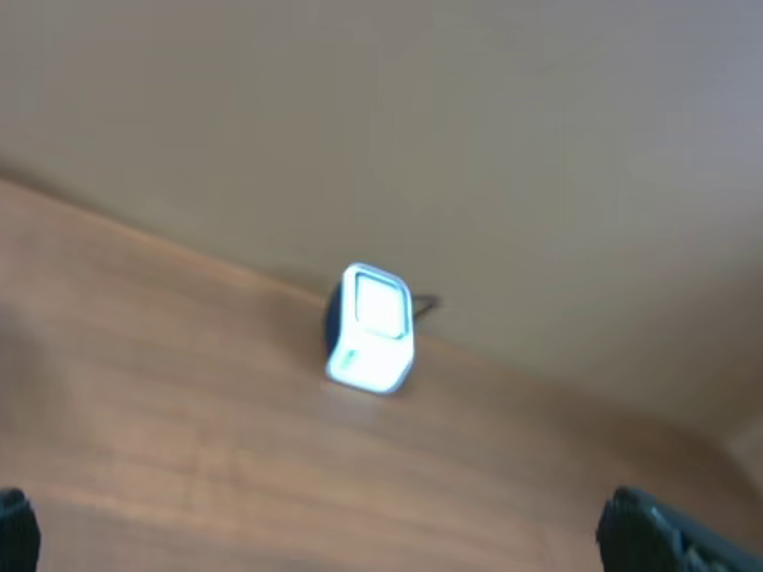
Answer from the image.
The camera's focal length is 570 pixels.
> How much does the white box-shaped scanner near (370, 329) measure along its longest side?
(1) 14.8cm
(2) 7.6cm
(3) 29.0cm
1
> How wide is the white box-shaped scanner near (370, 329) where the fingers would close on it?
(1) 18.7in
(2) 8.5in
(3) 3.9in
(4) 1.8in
3
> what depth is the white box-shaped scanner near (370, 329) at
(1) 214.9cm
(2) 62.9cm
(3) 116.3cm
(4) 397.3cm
2
